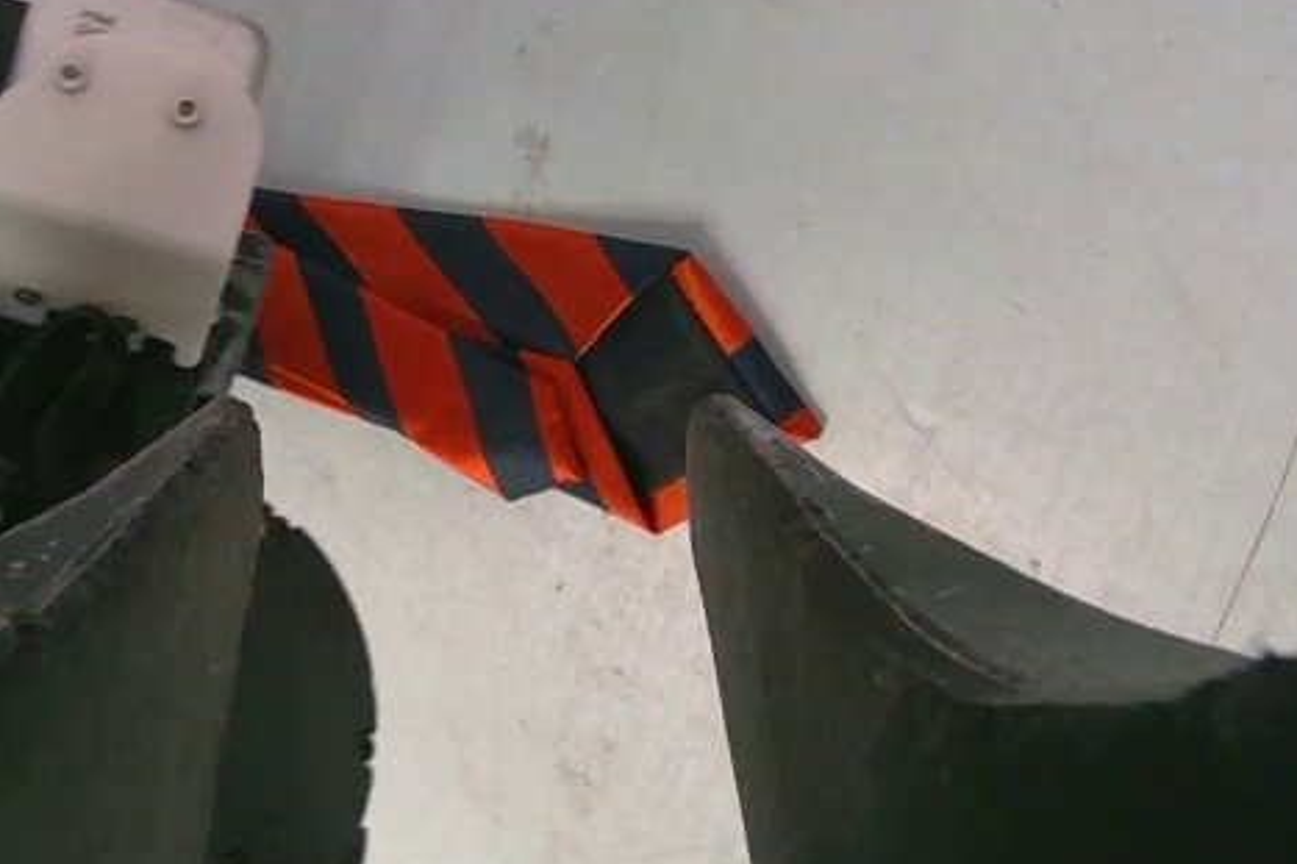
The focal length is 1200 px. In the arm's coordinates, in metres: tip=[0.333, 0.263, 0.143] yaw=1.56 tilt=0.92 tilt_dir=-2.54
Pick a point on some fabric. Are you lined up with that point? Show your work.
Fabric: pixel (526, 343)
Where the gripper would land if lowered straight down: (854, 271)
Gap right in the image ≈ -0.081 m
Gap up in the image ≈ -0.026 m
Image right, in the arm's axes = (cos(yaw), sin(yaw)) = (cos(1.56), sin(1.56)) = (0.011, 1.000)
Image up, in the arm's axes = (-sin(yaw), cos(yaw)) = (-1.000, 0.011)
Move = gap right × image right + gap up × image up = -0.081 × (0.011, 1.000) + (-0.026) × (-1.000, 0.011) = (0.025, -0.081) m
Target = tip + move = (0.333, 0.263) + (0.025, -0.081) = (0.358, 0.182) m
Distance to move = √(0.025² + (-0.081)²) = 0.085 m
Lined up (within 0.02 m)? 0.085 ≥ 0.02, so no
